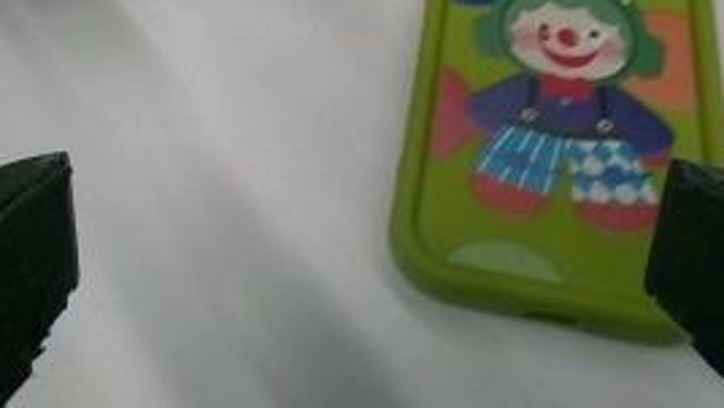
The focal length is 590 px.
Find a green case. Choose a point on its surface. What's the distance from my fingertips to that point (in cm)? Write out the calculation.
Where the fingertips would meet: at (349, 161), depth ~ 11.2 cm
Green case: at (565, 85), depth ~ 15.0 cm
Forward = object depth - fingertip depth = 15.0 - 11.2 = 3.8 cm
Right of the fingertips ~ 5.9 cm
Down from the fingertips ~ -1.7 cm
Straight-line distance = sqrt(forward**2 + right**2 + down**2) = sqrt(3.8**2 + 5.9**2 + (-1.7)**2) = 7.2 cm
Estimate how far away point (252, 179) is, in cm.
15.8
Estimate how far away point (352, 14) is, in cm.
18.0
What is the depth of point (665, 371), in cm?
12.7
